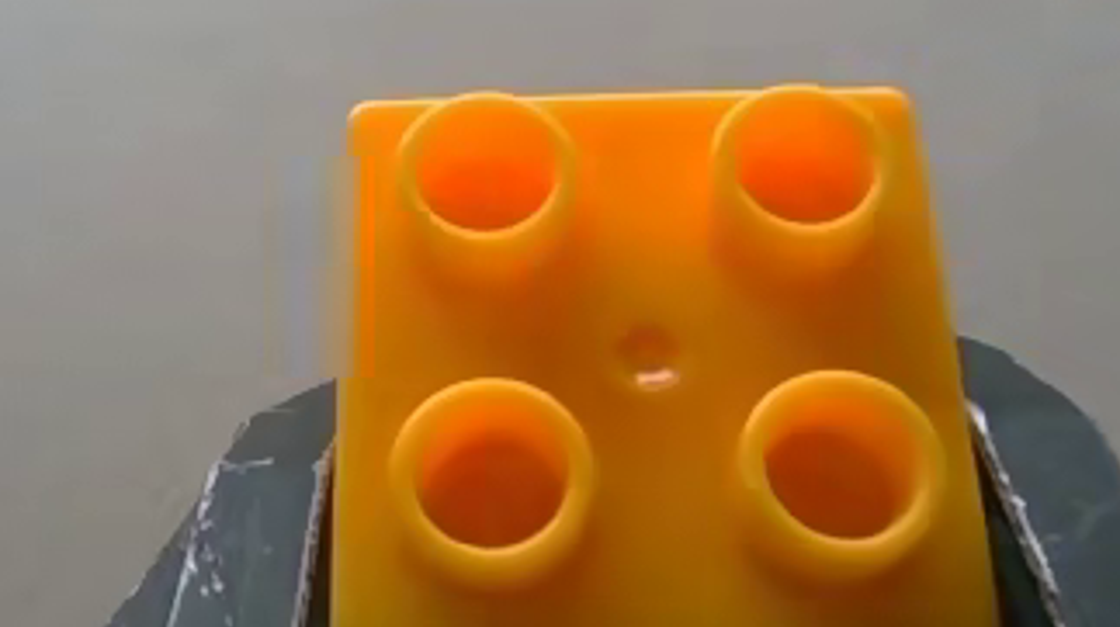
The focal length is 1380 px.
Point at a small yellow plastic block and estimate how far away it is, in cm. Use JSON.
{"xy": [660, 479], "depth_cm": 7.1}
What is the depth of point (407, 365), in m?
0.074
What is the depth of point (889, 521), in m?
0.070
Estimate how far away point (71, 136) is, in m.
0.176
